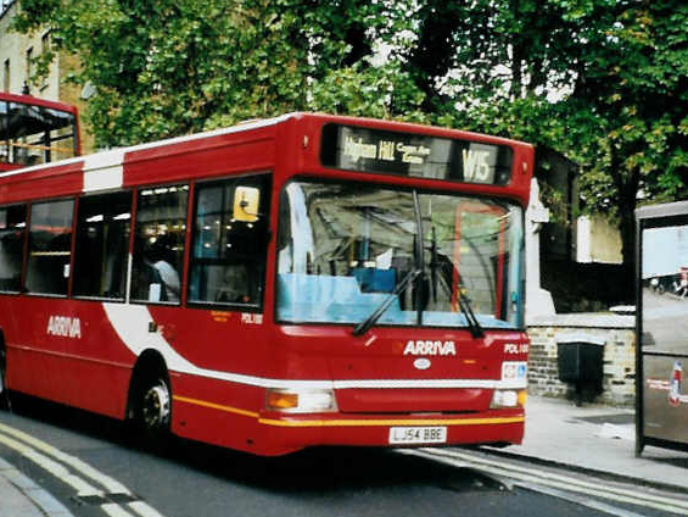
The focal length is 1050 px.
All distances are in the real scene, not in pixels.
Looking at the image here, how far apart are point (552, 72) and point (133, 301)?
13.6m

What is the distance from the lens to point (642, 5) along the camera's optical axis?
20.4 metres

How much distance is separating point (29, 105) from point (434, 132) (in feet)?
34.8

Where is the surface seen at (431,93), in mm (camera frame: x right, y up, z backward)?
(1827, 3437, -21906)

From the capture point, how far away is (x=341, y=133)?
826 cm

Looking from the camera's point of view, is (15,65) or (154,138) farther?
(15,65)

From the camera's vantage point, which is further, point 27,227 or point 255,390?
point 27,227

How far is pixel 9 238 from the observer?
13.4 m

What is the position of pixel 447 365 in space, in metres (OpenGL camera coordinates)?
(0.83, -0.85, -8.47)

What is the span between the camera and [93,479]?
8539mm

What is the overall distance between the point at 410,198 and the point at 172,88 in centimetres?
1302

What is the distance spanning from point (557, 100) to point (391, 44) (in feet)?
12.2

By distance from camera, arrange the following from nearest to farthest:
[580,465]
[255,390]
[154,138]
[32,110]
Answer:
[255,390] → [580,465] → [32,110] → [154,138]

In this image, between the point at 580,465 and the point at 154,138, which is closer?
the point at 580,465

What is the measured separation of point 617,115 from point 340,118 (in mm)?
13510

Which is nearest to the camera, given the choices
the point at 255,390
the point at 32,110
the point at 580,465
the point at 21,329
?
the point at 255,390

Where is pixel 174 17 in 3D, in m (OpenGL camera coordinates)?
(-3.32, 4.72, -20.66)

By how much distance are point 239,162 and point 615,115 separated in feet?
44.4

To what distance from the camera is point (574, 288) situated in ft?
92.0

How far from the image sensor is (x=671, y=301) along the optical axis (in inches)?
396

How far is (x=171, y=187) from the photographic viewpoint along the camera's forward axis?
9745 millimetres

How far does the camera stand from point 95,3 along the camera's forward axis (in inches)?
842

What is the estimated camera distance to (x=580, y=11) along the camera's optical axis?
18850mm
